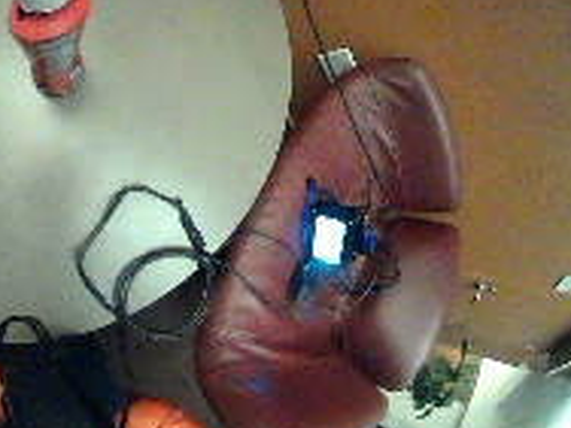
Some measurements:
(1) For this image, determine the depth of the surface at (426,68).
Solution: Roughly 449mm
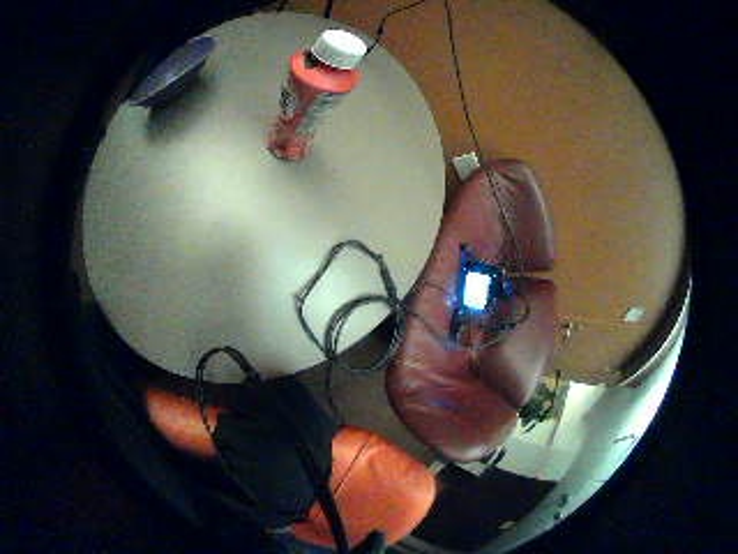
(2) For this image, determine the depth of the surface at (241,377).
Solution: Roughly 179mm
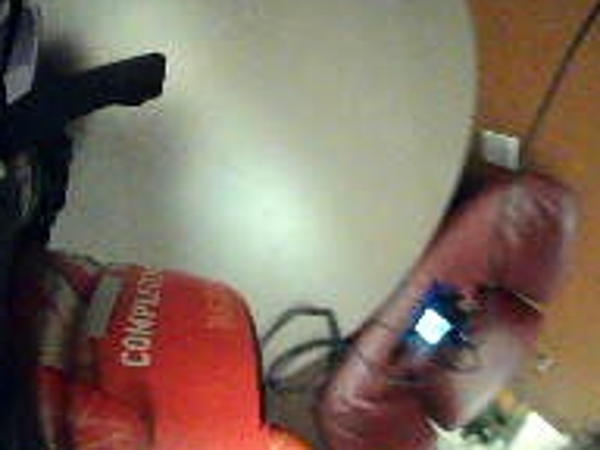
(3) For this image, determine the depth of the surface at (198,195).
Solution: Roughly 233mm
